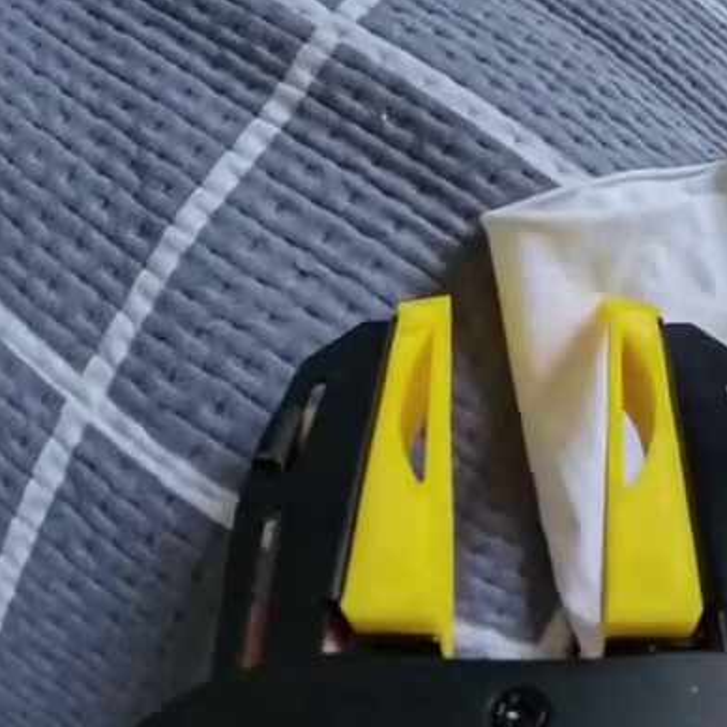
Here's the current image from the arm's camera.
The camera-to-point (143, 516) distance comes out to 19 cm.
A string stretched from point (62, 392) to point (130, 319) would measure 4 cm.
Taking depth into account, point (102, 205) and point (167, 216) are 3 cm apart.
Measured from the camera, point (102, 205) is 20 cm away.
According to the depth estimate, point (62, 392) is 19 cm from the camera.
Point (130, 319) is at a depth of 20 cm.
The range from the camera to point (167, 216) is 20 cm.
